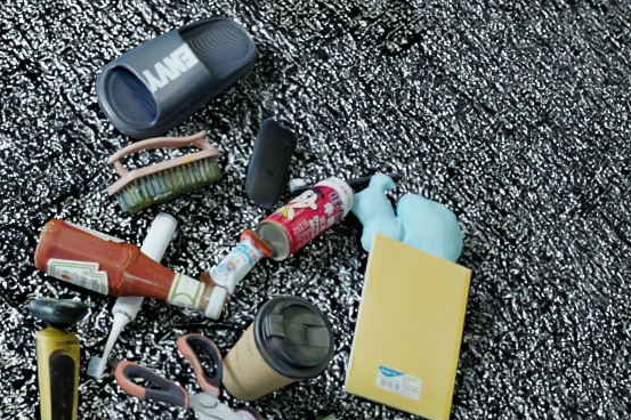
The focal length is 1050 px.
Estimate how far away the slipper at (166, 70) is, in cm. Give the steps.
Edges: (107, 119), (246, 30)
Actual size across the line of sight ~ 20.3 cm
Size in the image = sqrt((246 - 107)**2 + (119 - 30)**2) = 165 px
Distance from the camera = focal length * actual size / size in the image = 1050 * 20.3 / 165 = 129.2 cm
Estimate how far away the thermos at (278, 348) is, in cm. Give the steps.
Edges: (224, 357), (332, 357)
Actual size across the line of sight ~ 11.6 cm
Size in the image = 332 - 224 = 108 px
Distance from the camera = focal length * actual size / size in the image = 1050 * 11.6 / 108 = 112.8 cm
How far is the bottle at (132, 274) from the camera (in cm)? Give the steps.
Edges: (37, 243), (224, 307)
Actual size across the line of sight ~ 21.0 cm
Size in the image = sqrt((224 - 37)**2 + (307 - 243)**2) = 198 px
Distance from the camera = focal length * actual size / size in the image = 1050 * 21.0 / 198 = 111.4 cm
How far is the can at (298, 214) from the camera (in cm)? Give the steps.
Edges: (266, 245), (351, 188)
Actual size across the line of sight ~ 12.5 cm
Size in the image = sqrt((351 - 266)**2 + (245 - 188)**2) = 102 px
Distance from the camera = focal length * actual size / size in the image = 1050 * 12.5 / 102 = 128.7 cm
